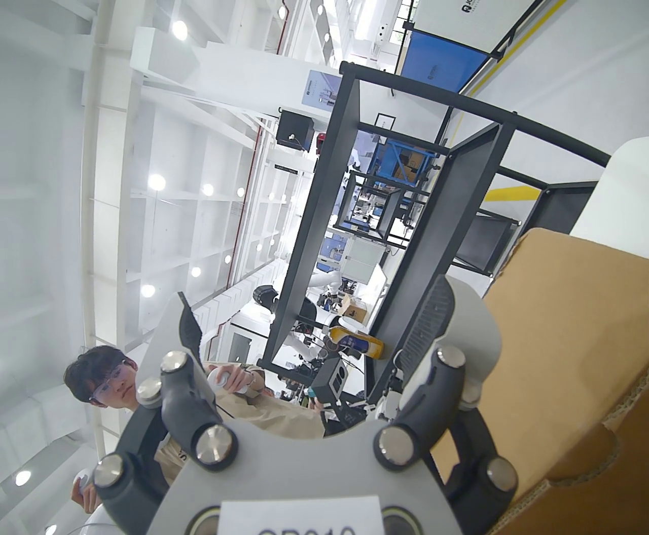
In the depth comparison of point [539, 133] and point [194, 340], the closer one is point [194, 340].
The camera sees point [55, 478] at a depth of three hundred five centimetres.
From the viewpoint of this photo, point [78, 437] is three hundred sixty-five centimetres away.
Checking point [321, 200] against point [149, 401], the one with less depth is point [149, 401].
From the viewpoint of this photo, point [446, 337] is eight centimetres away.
